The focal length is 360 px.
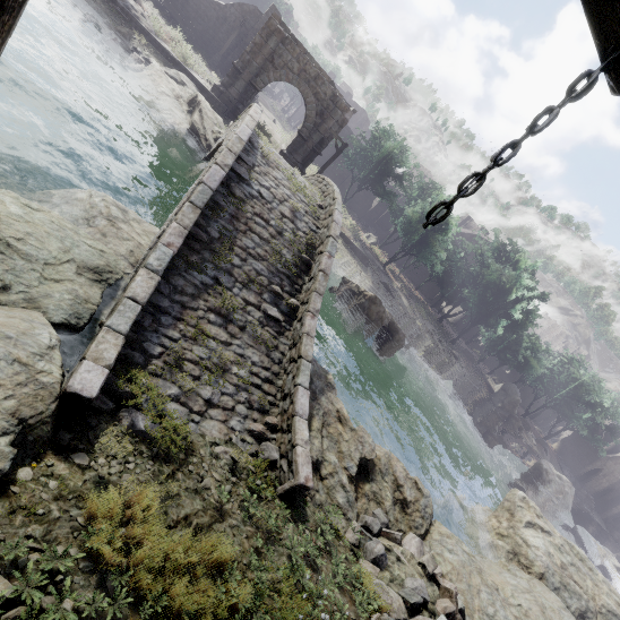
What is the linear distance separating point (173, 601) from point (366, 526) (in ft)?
17.9

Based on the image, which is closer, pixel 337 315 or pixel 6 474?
pixel 6 474

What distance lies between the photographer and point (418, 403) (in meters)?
23.3

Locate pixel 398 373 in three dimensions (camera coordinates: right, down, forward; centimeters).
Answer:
(570, 403, 2285)

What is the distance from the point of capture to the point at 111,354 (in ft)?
17.0

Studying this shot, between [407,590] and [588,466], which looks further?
[588,466]

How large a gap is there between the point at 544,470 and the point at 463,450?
17.0 m

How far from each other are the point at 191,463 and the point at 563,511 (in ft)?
147

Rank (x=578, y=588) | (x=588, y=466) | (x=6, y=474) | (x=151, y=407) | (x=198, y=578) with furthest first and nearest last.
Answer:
(x=588, y=466) → (x=578, y=588) → (x=151, y=407) → (x=198, y=578) → (x=6, y=474)

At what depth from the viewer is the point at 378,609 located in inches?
226

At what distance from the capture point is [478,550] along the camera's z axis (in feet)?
46.2

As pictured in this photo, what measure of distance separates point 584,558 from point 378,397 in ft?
33.4

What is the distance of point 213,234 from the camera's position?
8.79 meters

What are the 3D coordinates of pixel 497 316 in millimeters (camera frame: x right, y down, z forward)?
(19771, 615, 37085)

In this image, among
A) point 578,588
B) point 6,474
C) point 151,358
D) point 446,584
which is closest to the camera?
point 6,474

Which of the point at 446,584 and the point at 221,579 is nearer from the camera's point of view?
the point at 221,579

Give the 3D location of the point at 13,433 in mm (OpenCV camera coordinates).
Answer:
(-3017, 1257, 3910)

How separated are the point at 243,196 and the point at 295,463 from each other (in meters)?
6.78

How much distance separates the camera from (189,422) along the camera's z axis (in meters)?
6.24

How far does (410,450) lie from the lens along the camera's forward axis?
17354 millimetres

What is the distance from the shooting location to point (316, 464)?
8210 millimetres

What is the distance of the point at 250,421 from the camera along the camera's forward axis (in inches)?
285

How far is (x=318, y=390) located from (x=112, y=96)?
53.2 ft
